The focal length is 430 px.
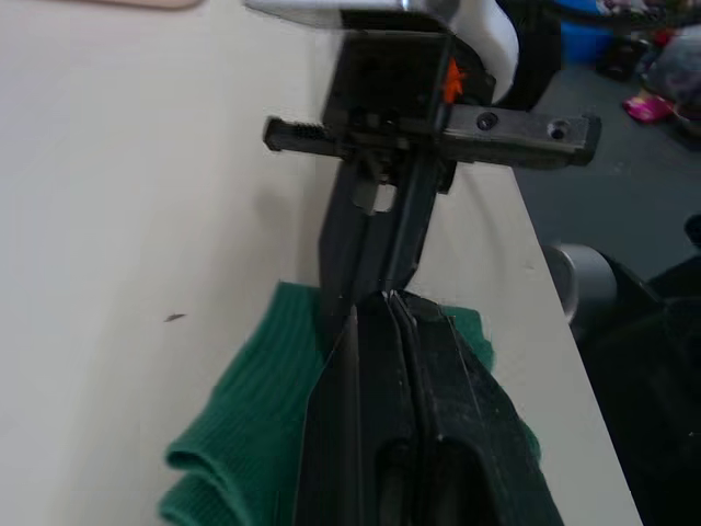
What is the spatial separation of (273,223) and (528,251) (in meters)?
0.130

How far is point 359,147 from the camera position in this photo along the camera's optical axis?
13.0 centimetres

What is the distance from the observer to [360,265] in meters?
0.126

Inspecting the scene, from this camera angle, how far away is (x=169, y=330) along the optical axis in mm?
170

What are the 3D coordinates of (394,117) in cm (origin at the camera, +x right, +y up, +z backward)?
(1.3, 4.3, -12.8)

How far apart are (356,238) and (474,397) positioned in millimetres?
73

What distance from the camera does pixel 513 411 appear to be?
0.210ft

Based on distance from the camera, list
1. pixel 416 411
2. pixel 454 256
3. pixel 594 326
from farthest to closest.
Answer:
1. pixel 594 326
2. pixel 454 256
3. pixel 416 411

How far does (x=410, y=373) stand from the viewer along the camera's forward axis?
2.58 inches

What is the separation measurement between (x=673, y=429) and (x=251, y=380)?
0.252 m

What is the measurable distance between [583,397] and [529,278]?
0.197 ft

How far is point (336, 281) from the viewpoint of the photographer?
0.126 metres

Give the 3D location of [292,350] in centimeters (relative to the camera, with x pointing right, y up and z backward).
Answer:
(-1.8, -2.8, -13.5)

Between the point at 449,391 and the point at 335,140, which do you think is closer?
the point at 449,391

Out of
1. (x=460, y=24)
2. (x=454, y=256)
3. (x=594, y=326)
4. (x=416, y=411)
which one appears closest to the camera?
(x=416, y=411)

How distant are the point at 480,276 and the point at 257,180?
12.4cm

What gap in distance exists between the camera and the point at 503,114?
0.379 feet

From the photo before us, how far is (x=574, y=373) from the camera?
0.181 m

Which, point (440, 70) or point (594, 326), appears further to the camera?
point (594, 326)

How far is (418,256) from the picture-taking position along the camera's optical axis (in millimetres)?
133

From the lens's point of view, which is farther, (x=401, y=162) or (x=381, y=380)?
(x=401, y=162)

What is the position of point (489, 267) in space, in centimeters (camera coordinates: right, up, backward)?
(6.8, -0.3, -21.4)

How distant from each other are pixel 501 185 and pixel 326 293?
0.536 feet
